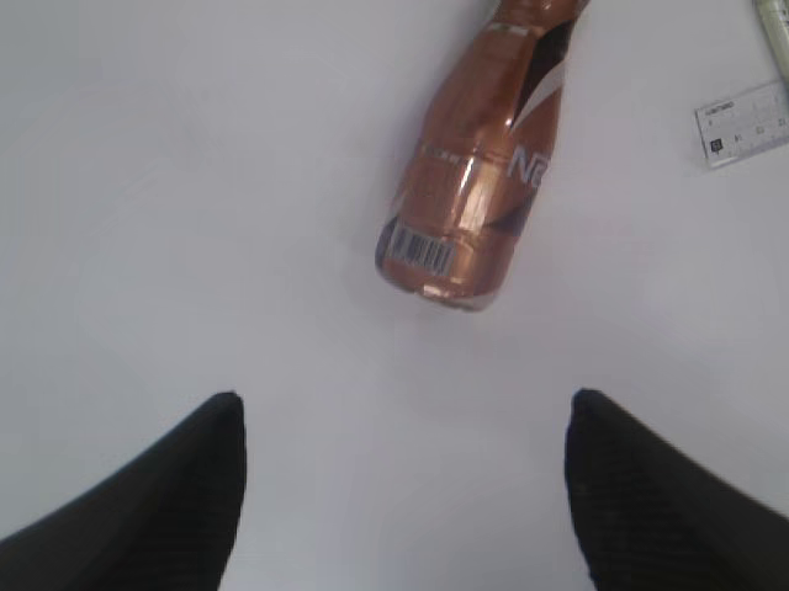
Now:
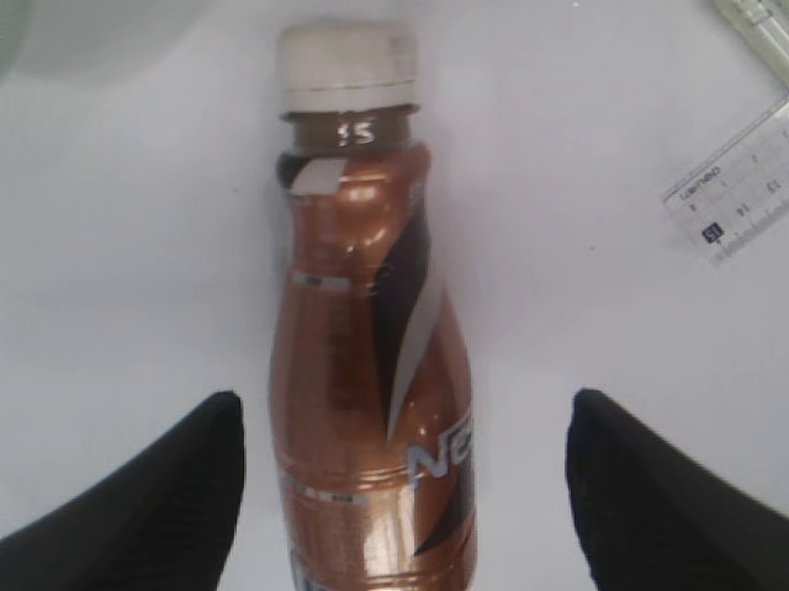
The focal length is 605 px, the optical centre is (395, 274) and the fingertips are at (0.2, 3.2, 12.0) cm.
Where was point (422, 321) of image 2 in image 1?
[552, 80]
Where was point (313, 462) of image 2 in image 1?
[457, 133]
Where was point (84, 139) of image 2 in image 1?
out of view
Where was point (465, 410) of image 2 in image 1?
[548, 155]
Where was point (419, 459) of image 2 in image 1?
[519, 157]
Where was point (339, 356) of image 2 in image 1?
[505, 69]
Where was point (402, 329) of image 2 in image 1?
[542, 75]
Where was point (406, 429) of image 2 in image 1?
[521, 132]
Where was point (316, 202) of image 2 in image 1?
out of view
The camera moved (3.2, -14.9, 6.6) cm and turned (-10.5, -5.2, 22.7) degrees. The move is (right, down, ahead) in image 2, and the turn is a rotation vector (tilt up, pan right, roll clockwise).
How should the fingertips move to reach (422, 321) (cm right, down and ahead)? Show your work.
Match in image 1: (552, 80)
Lens distortion: small
Corrected for the turn = (552, 80) rotated by (10.5, 5.2, -22.7) degrees = (506, -119)
Disparity in y = -119 - 321 = -440 px
Pixels from centre = -119 - 274 = -393 px
Depth = (focal length * move down - pixels from centre * move ahead) / disparity = (605 * (-14.9) - (-393) * 6.6) / (-440) = (-9014.5 - (-2593.8)) / (-440) = -6420.7 / (-440) = 14.6 cm
Right of the camera = (x - centre x) * depth / focal length = (422 - 395) * 14.6 / 605 = 0.7 cm
Down from the camera = (y - centre y) * depth / focal length = (321 - 274) * 14.6 / 605 = 1.1 cm
From the fingertips = (right, down, depth) - fingertips = (0.7, 1.1, 14.6) - (0.2, 3.2, 12.0) = (0.5, -2.1, 2.6) cm
Between the fingers? no
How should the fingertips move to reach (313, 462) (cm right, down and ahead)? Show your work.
Match in image 1: (457, 133)
Lens distortion: small
Corrected for the turn = (457, 133) rotated by (10.5, 5.2, -22.7) degrees = (431, -15)
Disparity in y = -15 - 462 = -477 px
Pixels from centre = -15 - 274 = -289 px
Depth = (focal length * move down - pixels from centre * move ahead) / disparity = (605 * (-14.9) - (-289) * 6.6) / (-477) = (-9014.5 - (-1907.4)) / (-477) = -7107.1 / (-477) = 14.9 cm
Right of the camera = (x - centre x) * depth / focal length = (313 - 395) * 14.9 / 605 = -2.0 cm
Down from the camera = (y - centre y) * depth / focal length = (462 - 274) * 14.9 / 605 = 4.6 cm
From the fingertips = (right, down, depth) - fingertips = (-2.0, 4.6, 14.9) - (0.2, 3.2, 12.0) = (-2.2, 1.4, 2.9) cm
Between the fingers? no
